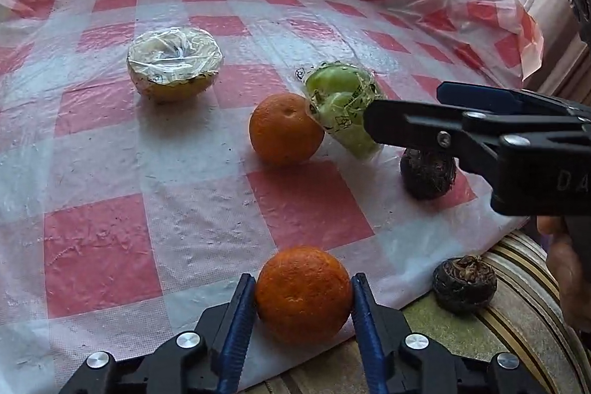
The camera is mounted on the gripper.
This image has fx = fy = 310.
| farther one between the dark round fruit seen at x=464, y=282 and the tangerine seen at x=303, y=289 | dark round fruit |
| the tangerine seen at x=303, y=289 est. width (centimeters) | 3.6 |
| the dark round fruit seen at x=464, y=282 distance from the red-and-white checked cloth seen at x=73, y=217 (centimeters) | 19.9 |
